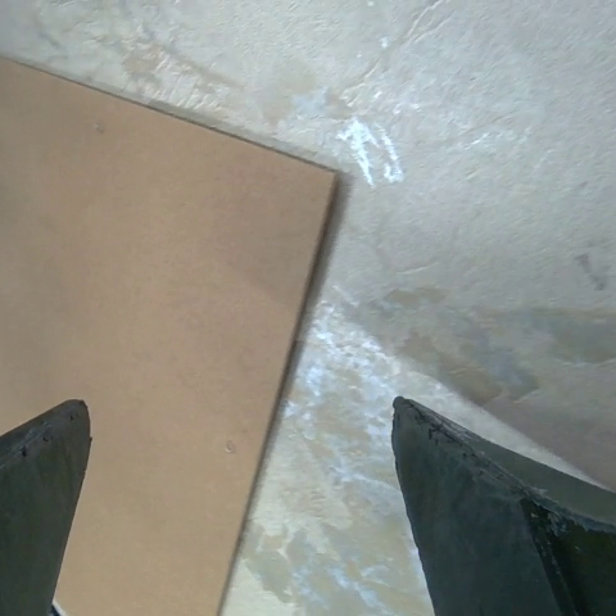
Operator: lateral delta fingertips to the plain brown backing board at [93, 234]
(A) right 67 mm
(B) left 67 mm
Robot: (B)
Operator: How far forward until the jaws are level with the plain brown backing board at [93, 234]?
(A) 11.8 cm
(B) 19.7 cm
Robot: (A)
